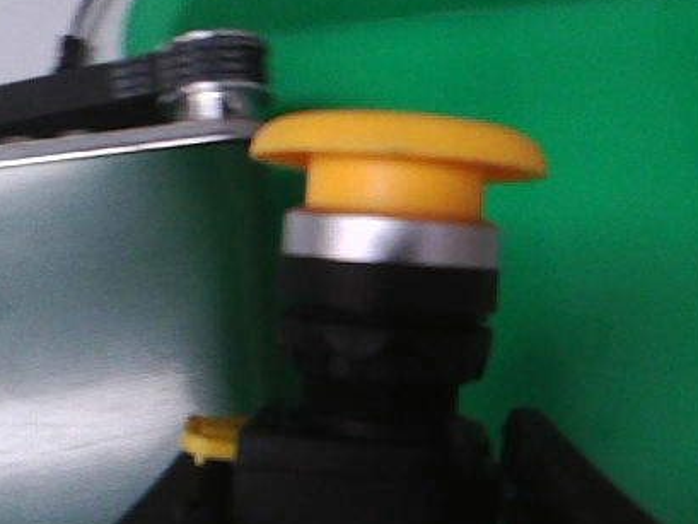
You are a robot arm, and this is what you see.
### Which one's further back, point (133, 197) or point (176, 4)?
Point (176, 4), it's more distant.

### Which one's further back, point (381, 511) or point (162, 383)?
Point (162, 383), it's more distant.

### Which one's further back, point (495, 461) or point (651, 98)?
Point (651, 98), it's more distant.

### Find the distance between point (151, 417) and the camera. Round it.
7 in, roughly.

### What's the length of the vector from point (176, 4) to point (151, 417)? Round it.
Straight line: 5 in.

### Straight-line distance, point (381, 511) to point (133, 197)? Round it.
About 5 in.

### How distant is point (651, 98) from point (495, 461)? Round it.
Estimated: 8 in.

